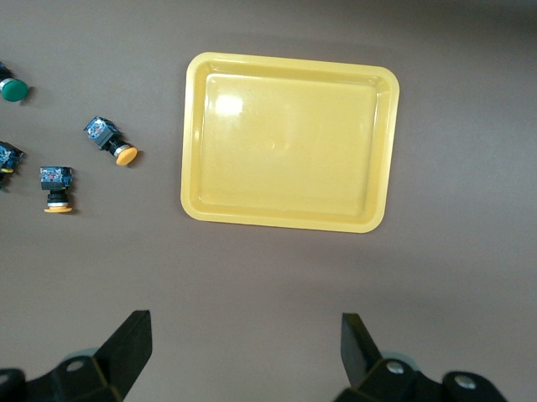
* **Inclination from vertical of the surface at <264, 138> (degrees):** 90
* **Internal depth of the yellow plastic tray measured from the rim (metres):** 0.022
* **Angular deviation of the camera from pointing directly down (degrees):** 7
